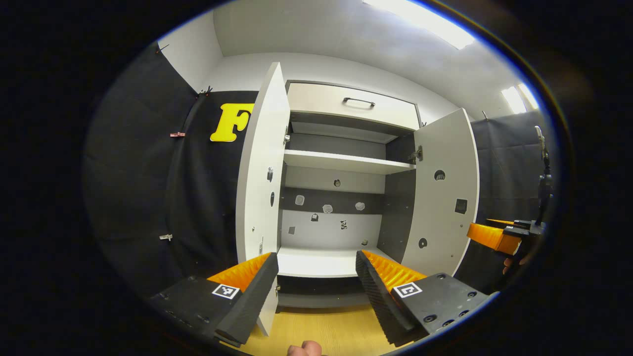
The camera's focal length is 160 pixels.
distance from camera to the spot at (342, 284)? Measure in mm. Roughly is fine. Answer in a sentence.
The distance between the lens and the spot at (342, 284) is 551 mm.
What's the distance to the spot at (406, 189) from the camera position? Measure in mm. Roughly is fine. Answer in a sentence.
Along the camera's viewing axis, the spot at (406, 189) is 544 mm out.
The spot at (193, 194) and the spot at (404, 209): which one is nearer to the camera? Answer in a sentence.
Comparing the spot at (193, 194) and the spot at (404, 209), the smaller distance from the camera belongs to the spot at (404, 209).
